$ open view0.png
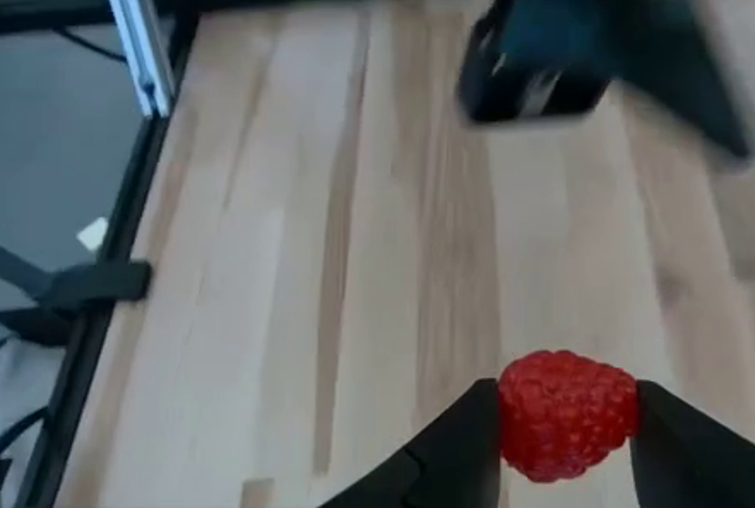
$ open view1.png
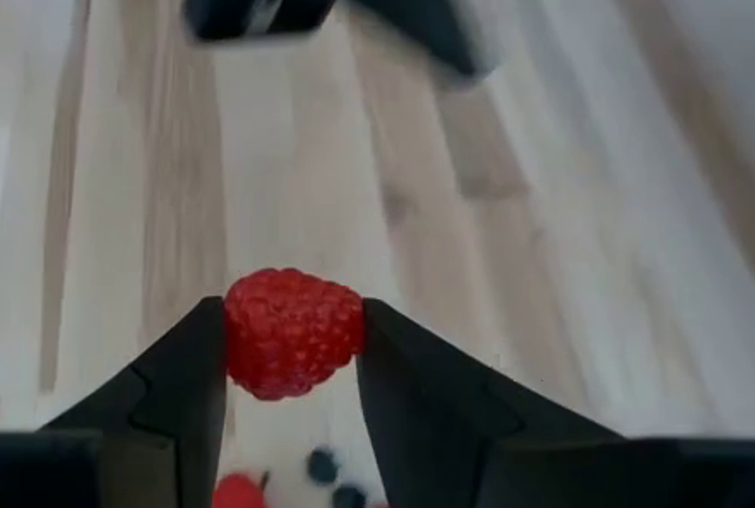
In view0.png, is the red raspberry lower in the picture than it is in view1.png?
Yes
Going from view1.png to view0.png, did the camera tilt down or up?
Up
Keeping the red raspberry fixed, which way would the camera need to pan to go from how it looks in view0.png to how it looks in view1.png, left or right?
Right
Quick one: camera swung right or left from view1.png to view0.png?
Left
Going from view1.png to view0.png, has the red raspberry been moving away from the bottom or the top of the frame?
The top
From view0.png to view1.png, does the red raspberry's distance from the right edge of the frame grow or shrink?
Grow
